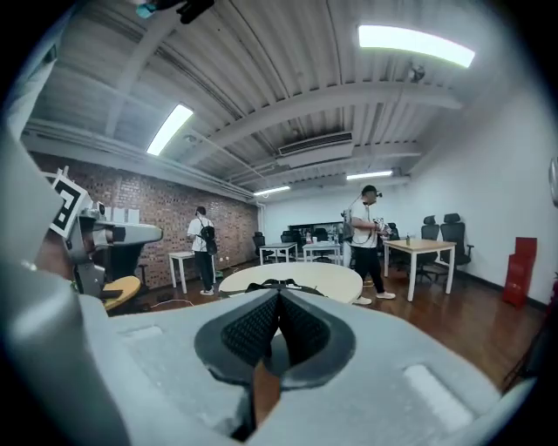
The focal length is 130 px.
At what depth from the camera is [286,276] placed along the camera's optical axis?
98.6cm

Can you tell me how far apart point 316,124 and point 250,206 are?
4082mm

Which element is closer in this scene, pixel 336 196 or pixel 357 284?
pixel 357 284

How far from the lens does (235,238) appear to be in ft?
14.838

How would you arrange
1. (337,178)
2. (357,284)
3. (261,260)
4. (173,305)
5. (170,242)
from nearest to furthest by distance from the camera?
1. (357,284)
2. (173,305)
3. (170,242)
4. (261,260)
5. (337,178)

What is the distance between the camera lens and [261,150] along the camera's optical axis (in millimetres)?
2842

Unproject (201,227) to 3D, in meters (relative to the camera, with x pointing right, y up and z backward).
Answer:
(-1.510, -0.068, -2.304)

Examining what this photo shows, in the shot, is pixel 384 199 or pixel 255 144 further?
pixel 384 199

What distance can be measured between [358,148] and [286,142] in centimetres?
178.1

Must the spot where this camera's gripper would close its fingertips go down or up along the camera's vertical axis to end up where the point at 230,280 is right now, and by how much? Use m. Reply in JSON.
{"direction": "down", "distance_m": 0.374}

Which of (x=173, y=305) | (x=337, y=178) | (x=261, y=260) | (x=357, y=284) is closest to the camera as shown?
(x=357, y=284)

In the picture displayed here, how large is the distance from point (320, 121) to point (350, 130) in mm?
716

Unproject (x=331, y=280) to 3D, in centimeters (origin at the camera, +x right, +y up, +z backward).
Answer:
(34.4, -37.8, -82.2)

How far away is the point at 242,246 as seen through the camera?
4827 millimetres

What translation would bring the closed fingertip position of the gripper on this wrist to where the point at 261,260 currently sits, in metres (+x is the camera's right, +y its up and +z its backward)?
(-0.507, -0.951, -3.406)

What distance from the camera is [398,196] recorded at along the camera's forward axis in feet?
11.725

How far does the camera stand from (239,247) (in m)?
4.636

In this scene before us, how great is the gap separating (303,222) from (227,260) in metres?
3.185

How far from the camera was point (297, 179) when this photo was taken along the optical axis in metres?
4.800

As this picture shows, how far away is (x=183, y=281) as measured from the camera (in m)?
2.153

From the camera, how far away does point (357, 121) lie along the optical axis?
1913 mm

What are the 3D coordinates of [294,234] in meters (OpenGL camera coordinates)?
(0.546, -0.428, -5.311)

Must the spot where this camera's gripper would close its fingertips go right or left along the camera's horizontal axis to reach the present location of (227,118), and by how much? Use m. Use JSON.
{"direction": "left", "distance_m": 0.898}

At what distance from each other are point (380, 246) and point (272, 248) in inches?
126.26

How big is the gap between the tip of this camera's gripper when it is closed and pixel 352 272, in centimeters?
103.0

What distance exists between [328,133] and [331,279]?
2.792 metres

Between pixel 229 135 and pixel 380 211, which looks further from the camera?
pixel 380 211
